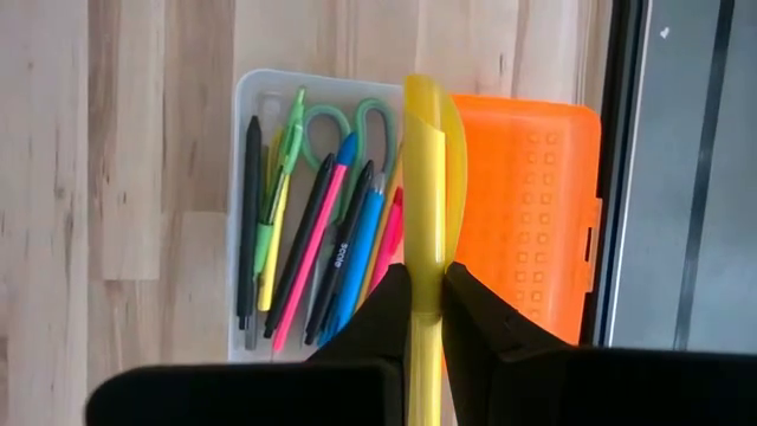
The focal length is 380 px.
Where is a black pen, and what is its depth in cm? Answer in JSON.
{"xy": [327, 290], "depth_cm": 28.5}
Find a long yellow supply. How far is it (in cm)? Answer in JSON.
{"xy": [434, 172], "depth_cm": 9.5}
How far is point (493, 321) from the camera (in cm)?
6.9
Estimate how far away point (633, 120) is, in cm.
34.5
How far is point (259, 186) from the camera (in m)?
0.262
